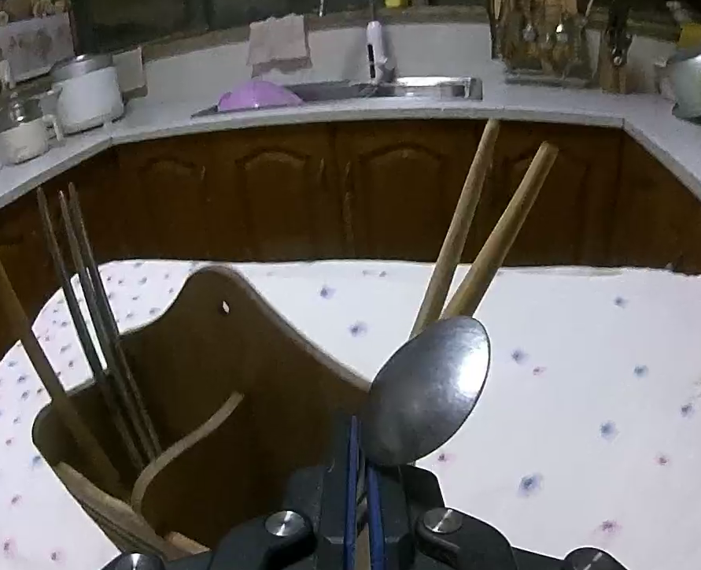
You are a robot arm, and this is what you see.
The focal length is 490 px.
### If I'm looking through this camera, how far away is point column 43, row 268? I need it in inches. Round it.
44 in

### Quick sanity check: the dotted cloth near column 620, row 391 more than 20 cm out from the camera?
yes

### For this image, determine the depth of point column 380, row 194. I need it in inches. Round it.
49 in

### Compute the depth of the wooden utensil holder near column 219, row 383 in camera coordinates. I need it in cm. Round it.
19 cm

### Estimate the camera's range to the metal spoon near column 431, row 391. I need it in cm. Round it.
9 cm

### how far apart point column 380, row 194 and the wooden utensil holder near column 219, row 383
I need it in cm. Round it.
109 cm

